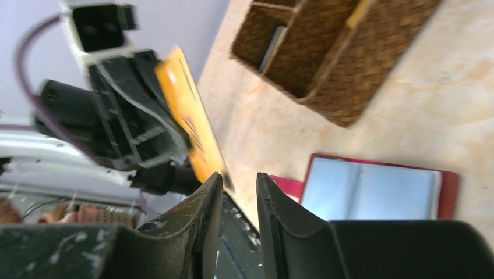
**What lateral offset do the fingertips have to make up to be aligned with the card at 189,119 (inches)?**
left 1.3 in

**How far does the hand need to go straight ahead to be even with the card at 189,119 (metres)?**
approx. 0.036 m

